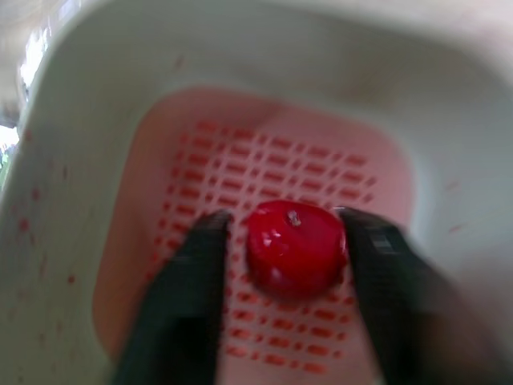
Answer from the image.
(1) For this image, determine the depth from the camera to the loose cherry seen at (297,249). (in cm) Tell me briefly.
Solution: About 8.3 cm from the camera.
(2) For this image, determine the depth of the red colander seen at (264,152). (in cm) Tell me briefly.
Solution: About 13.6 cm from the camera.
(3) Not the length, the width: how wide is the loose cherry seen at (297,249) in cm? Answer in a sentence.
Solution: I'd estimate 2.8 cm.
